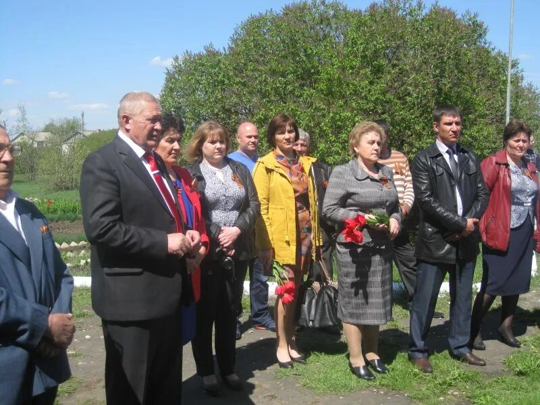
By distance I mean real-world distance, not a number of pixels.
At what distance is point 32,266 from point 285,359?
9.79 ft

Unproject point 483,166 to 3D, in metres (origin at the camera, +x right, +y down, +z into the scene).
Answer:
(2.14, -0.36, 5.83)

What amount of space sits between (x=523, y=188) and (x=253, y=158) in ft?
9.35

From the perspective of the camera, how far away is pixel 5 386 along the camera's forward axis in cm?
252

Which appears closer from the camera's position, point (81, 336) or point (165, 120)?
point (165, 120)

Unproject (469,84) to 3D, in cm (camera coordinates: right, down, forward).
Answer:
(557, -329, 1628)

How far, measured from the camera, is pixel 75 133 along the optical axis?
1319 inches

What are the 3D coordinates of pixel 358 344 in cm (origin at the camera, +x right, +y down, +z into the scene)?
(75, 122, 500)

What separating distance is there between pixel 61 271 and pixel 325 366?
2906 mm

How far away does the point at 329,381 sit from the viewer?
4848 millimetres

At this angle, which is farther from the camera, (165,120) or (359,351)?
(359,351)

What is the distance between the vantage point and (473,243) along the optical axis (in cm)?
519

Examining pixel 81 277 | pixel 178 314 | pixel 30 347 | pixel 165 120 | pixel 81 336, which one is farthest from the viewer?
pixel 81 277

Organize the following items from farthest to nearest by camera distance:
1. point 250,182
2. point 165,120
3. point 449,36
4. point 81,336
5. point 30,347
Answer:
point 449,36 > point 81,336 > point 250,182 > point 165,120 > point 30,347

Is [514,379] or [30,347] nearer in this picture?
[30,347]

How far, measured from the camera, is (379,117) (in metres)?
14.4

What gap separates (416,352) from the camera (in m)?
5.20

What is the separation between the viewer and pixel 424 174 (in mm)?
5145

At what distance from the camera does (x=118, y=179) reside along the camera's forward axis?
313 cm

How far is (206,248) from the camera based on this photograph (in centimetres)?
389

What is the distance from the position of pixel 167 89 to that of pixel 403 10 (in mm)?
11464

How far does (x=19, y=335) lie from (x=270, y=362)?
10.4 ft

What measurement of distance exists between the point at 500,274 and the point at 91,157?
4274 millimetres
